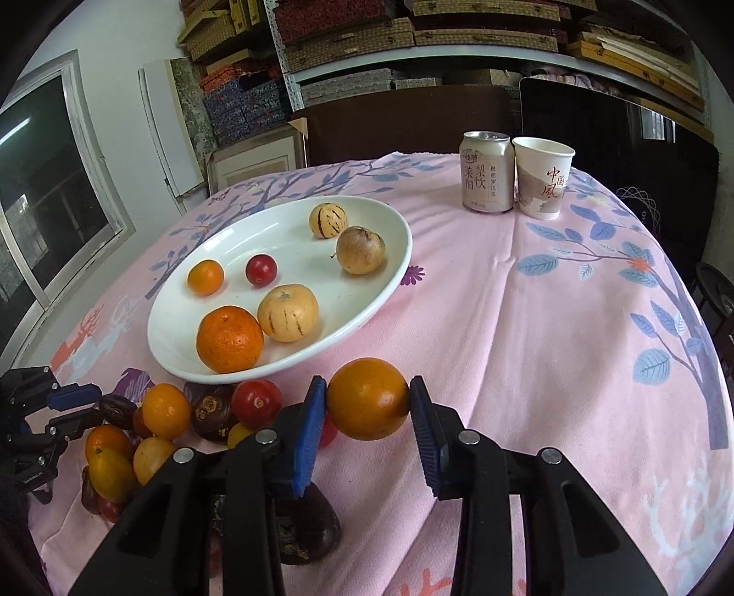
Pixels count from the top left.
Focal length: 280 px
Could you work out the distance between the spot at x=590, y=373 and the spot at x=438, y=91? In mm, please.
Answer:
1054 millimeters.
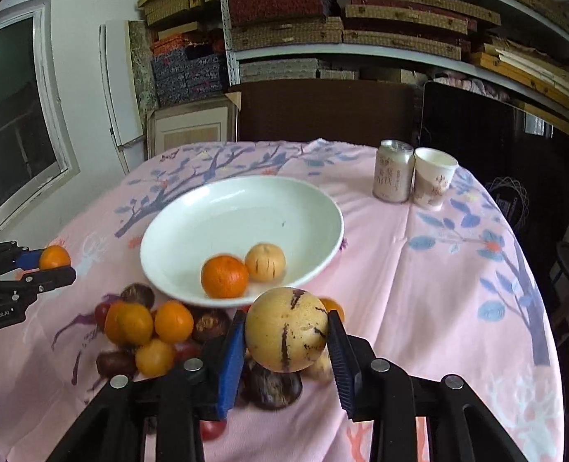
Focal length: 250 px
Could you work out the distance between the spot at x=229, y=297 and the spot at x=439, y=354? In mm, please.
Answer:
201 millimeters.
